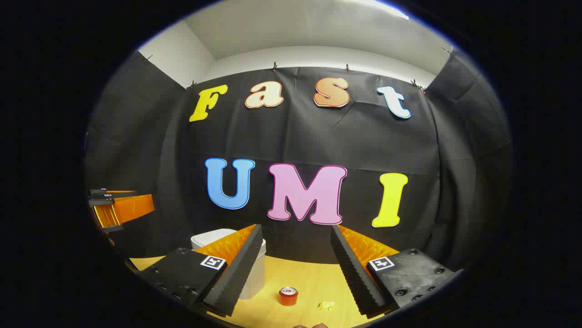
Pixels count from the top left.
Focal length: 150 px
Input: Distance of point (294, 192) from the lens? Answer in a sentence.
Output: It's 23.8 inches away.
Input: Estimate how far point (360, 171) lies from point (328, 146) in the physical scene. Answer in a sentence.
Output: My estimate is 7.3 inches.
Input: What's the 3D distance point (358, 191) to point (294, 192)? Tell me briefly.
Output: Just about 10.7 inches.
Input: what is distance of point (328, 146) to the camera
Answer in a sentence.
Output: It's roughly 24.2 inches from the lens.
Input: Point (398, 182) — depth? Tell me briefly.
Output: Roughly 20.9 inches.
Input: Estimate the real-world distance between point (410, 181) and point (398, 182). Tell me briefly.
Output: Roughly 3.0 inches in a straight line.
